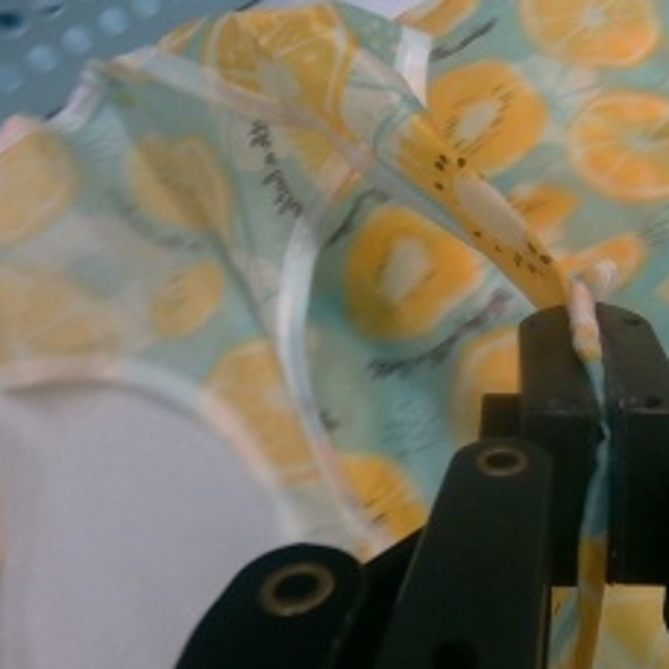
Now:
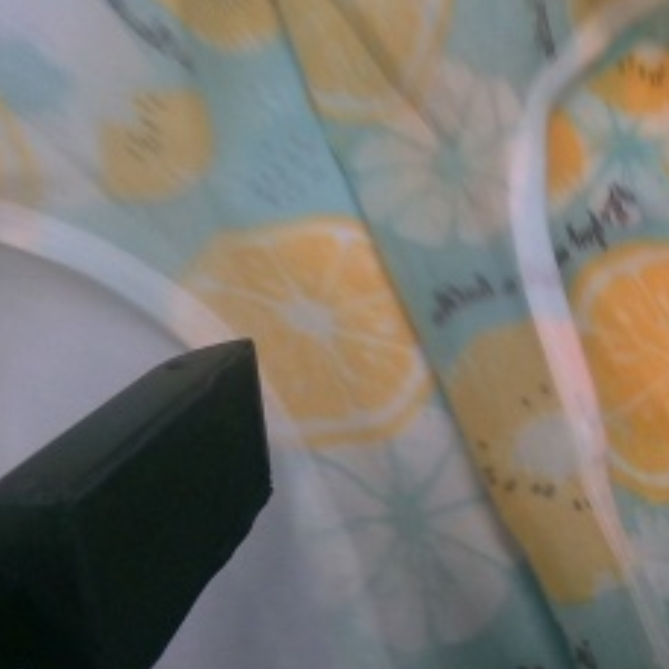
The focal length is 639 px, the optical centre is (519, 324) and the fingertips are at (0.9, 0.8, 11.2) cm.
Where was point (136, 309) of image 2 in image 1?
[175, 407]
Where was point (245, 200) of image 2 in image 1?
[245, 322]
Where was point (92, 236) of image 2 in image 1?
[151, 364]
